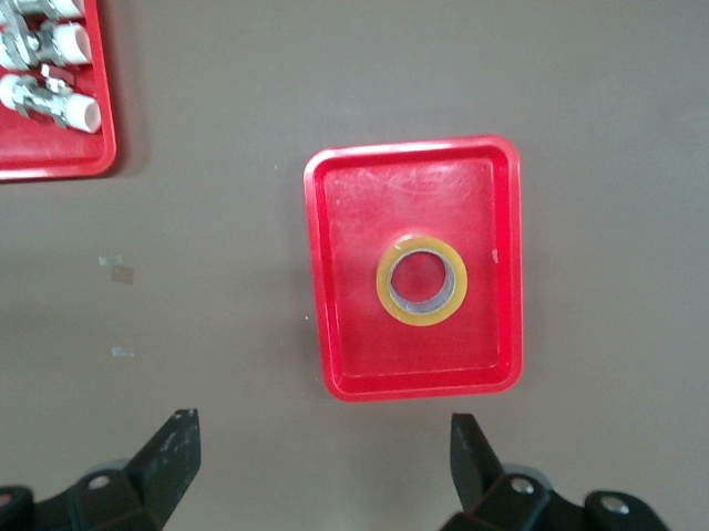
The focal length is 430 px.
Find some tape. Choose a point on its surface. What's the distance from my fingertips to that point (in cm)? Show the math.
Where the fingertips would meet: pixel (329, 423), depth ~ 16.4 cm
Tape: pixel (434, 310), depth ~ 53.3 cm
Ahead = object depth - fingertip depth = 53.3 - 16.4 = 36.9 cm
Right of the fingertips ~ 10.7 cm
Down from the fingertips ~ -0.6 cm
Straight-line distance = sqrt(ahead**2 + right**2 + down**2) = sqrt(36.9**2 + 10.7**2 + (-0.6)**2) = 38.4 cm
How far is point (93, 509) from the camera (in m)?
0.097
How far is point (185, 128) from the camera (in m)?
0.549
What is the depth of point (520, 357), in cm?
56.6
